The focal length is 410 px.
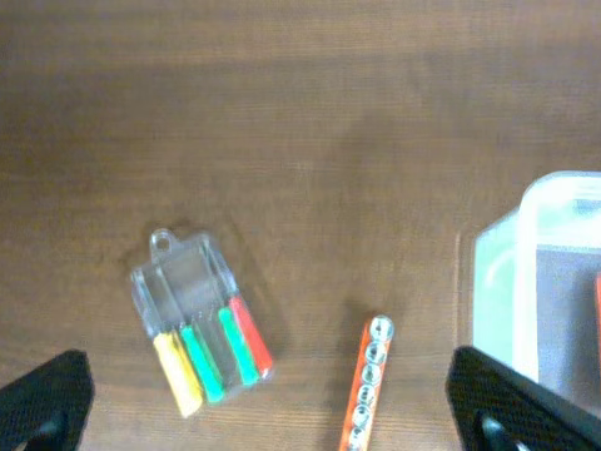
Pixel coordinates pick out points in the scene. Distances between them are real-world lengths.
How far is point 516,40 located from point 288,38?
18.5 cm

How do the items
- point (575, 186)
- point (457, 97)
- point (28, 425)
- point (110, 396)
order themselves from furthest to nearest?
point (457, 97) > point (110, 396) > point (575, 186) > point (28, 425)

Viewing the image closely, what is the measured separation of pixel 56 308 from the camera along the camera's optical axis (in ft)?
1.008

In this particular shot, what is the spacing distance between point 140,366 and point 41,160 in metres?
0.197

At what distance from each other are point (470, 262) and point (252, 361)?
0.171 m

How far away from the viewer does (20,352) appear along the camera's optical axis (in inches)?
11.84

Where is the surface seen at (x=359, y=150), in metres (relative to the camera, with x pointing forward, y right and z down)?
(0.324, 0.046, -0.059)

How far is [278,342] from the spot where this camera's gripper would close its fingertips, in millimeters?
206

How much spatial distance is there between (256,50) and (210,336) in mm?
240

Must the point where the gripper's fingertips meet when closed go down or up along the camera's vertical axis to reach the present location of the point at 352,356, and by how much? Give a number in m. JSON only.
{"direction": "down", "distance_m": 0.059}

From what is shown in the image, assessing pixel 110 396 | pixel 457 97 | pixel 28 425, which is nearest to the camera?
pixel 28 425

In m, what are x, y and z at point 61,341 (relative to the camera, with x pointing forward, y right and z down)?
(0.301, -0.185, 0.090)

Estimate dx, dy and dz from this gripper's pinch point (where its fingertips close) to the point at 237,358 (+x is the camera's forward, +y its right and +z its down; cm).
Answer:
(19.1, -3.8, 6.1)

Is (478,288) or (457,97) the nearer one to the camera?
(478,288)

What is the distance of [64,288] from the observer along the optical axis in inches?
12.23

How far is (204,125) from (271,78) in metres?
0.069

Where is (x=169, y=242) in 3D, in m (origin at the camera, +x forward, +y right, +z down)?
(0.313, -0.103, 0.013)

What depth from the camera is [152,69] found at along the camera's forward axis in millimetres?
351

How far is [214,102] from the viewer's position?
34.0 cm

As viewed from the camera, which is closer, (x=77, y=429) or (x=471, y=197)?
(x=77, y=429)

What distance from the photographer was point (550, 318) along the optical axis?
0.952ft

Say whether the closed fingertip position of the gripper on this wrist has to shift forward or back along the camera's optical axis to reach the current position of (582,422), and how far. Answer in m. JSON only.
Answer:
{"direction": "back", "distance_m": 0.032}

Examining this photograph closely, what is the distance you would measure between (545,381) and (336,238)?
0.169m

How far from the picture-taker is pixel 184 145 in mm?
333

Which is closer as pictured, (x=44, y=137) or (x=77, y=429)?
(x=77, y=429)

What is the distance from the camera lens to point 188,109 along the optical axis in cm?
34.0

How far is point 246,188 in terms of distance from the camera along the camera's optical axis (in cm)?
32.2
